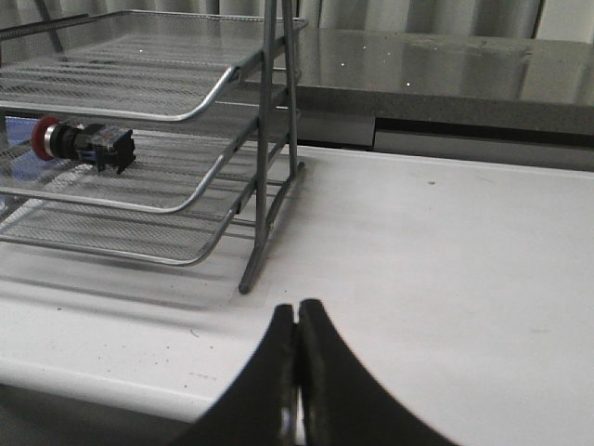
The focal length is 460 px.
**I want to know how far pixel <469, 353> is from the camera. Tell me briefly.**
Pixel <469, 353> sits 35 centimeters from the camera.

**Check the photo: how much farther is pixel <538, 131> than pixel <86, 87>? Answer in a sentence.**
How much farther pixel <538, 131> is than pixel <86, 87> from the camera: 25 centimeters.

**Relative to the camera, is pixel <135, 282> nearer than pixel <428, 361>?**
nope

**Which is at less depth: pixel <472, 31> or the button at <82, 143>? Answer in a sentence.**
Checking pixel <472, 31> against the button at <82, 143>, the one with less depth is the button at <82, 143>.

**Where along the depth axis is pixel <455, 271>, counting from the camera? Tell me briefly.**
The camera depth at pixel <455, 271> is 44 centimeters.

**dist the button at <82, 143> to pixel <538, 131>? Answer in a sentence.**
The 3D distance between the button at <82, 143> and pixel <538, 131> comes to 58 centimeters.

